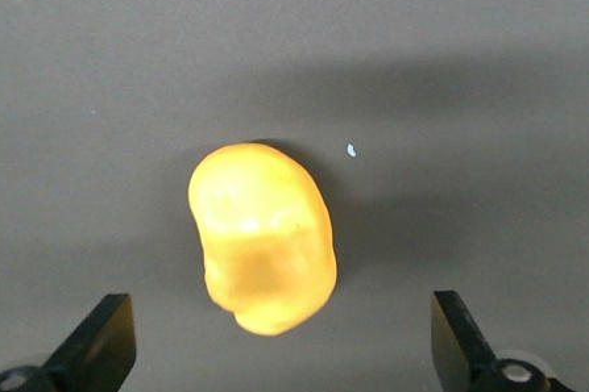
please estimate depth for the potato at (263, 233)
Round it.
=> 9 in
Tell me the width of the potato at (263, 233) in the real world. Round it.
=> 2 in
